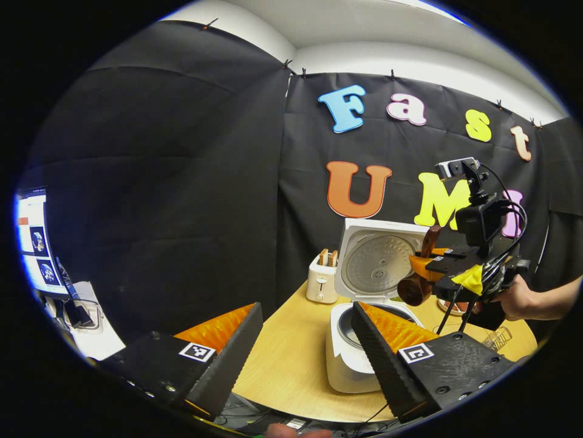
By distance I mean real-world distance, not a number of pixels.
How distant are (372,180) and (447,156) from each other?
0.434 m

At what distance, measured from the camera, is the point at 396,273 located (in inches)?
15.51

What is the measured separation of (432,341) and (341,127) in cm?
99.9

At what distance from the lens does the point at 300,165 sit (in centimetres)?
91.5

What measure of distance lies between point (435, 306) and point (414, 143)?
853 millimetres

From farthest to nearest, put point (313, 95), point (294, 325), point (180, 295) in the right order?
point (313, 95), point (180, 295), point (294, 325)

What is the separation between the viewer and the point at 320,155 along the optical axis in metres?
0.889

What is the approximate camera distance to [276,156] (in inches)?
35.65

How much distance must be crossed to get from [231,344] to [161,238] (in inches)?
25.17

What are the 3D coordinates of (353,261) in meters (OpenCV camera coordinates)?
(0.132, 0.106, 0.396)

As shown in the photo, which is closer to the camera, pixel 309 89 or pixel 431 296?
pixel 431 296

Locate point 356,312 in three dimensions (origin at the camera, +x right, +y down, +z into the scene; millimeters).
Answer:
(49, 82, 128)

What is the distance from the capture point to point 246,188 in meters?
0.806

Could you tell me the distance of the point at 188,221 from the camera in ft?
2.085

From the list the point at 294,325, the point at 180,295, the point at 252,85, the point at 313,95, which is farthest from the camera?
the point at 313,95

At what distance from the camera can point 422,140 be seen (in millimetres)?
714

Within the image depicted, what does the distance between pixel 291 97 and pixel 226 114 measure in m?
0.463

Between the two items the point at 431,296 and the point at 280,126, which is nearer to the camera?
the point at 431,296

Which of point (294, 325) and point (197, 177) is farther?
point (197, 177)

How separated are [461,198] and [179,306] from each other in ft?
4.509

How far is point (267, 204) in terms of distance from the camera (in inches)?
35.93

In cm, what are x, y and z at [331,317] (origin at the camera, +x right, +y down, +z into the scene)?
(8.0, 24.4, 36.5)

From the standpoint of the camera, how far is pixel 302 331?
0.479m
